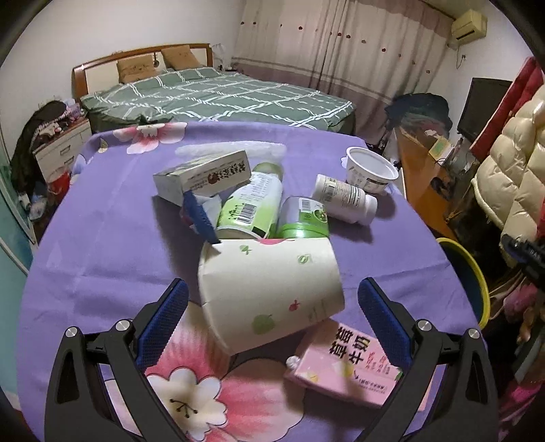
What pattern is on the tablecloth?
The tablecloth has a floral pattern with large pale flowers.

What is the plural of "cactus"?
Cacti or cactuses

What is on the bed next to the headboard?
Brown pillows

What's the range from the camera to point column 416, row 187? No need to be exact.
78 centimeters

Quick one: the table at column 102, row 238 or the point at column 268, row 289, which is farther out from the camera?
The table

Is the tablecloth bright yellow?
No, it's purple.

